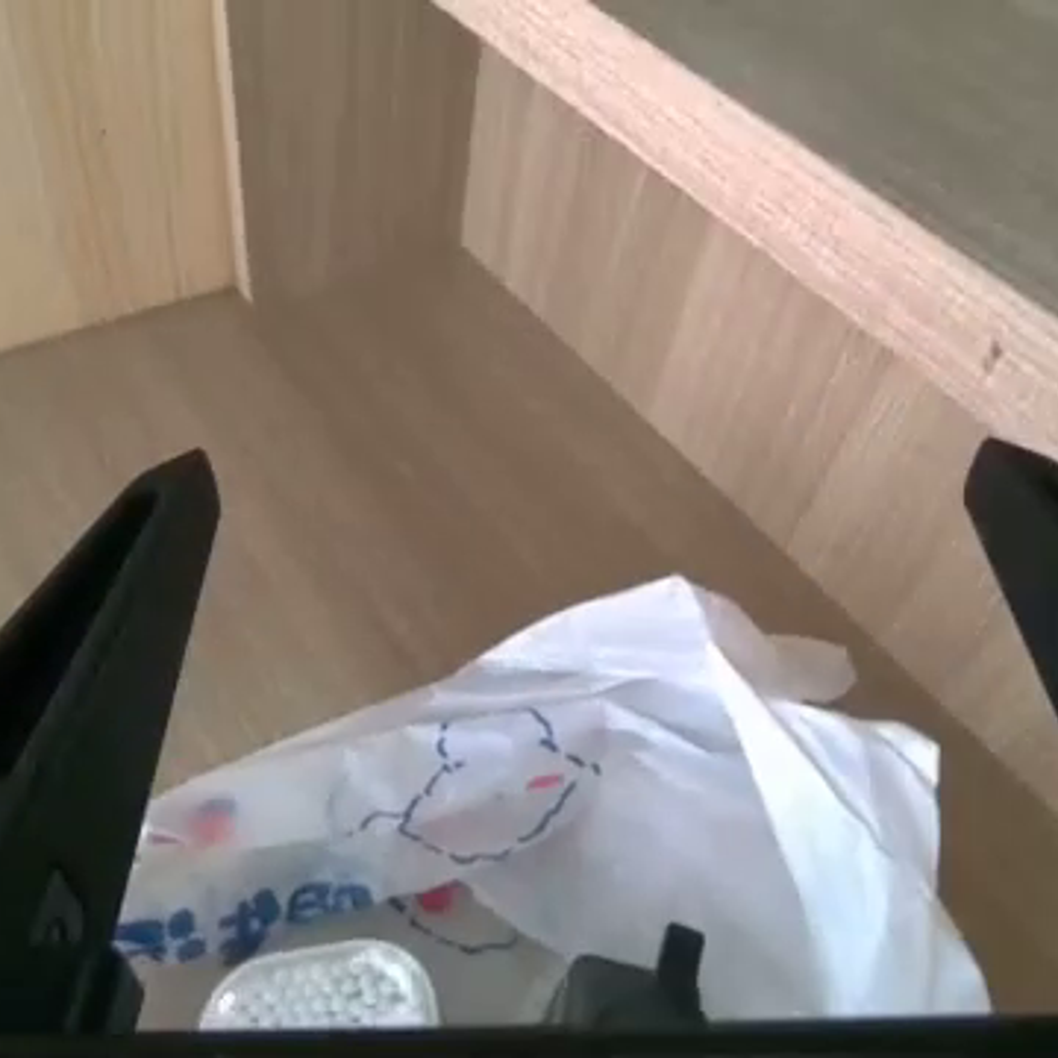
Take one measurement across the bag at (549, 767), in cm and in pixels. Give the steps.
True span ≈ 13.0 cm
Edge pixels: (548, 619), (552, 978)
Apparent span = √((552 - 548)² + (978 - 619)²) = 359 px
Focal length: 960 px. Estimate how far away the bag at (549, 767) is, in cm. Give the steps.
Distance from the camera = focal length × true span / apparent span = 960 × 13.0 / 359 = 34.8 cm
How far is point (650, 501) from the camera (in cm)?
49.9
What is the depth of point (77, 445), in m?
0.46
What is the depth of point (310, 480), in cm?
47.1
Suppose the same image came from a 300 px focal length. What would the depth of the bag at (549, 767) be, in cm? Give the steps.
Distance from the camera = focal length × true span / apparent span = 300 × 13.0 / 359 = 10.9 cm
